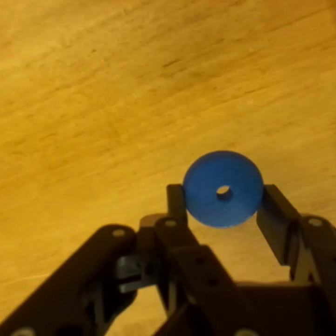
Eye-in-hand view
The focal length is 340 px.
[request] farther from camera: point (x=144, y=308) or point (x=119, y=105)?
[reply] point (x=144, y=308)
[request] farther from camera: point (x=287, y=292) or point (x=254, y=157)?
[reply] point (x=254, y=157)
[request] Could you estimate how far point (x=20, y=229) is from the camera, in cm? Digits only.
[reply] 27.1
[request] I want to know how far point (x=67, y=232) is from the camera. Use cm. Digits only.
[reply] 26.8
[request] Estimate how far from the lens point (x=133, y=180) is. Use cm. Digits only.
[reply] 24.5
